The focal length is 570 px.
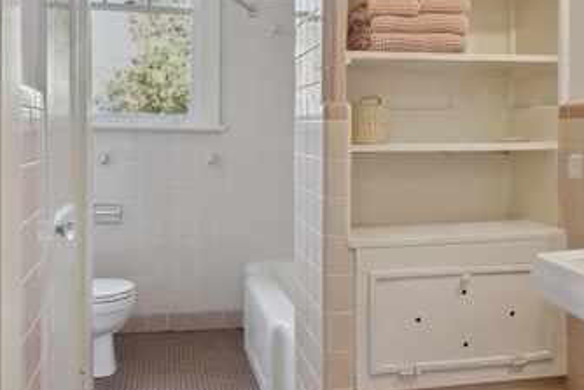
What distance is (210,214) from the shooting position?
10.9 feet

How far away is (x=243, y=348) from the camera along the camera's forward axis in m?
3.09

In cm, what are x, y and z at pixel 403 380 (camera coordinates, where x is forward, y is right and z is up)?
(181, 34, -56)

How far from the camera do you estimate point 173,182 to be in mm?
3247

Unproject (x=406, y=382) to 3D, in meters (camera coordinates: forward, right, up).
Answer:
(1.81, 0.35, -0.56)

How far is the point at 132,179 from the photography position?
10.5ft

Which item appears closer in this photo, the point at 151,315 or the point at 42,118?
the point at 42,118

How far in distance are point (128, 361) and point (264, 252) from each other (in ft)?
3.10

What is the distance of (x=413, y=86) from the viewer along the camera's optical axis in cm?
204

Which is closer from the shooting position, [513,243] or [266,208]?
[513,243]

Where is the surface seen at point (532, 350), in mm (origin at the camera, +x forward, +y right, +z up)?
(1894, 776, -493)

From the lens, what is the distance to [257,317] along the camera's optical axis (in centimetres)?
273

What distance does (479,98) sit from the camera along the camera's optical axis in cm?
209

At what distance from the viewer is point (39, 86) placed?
1272mm

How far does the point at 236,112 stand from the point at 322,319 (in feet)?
5.84

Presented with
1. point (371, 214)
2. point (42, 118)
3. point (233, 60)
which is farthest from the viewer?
point (233, 60)

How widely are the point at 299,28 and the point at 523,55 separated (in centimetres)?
80

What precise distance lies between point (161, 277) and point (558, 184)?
221 centimetres

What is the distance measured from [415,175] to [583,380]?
2.71ft

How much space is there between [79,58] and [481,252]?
150 centimetres

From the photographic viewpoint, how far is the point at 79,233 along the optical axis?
6.64 ft

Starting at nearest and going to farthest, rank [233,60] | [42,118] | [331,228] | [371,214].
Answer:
[42,118]
[331,228]
[371,214]
[233,60]

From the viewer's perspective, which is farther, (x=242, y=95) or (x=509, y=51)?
(x=242, y=95)
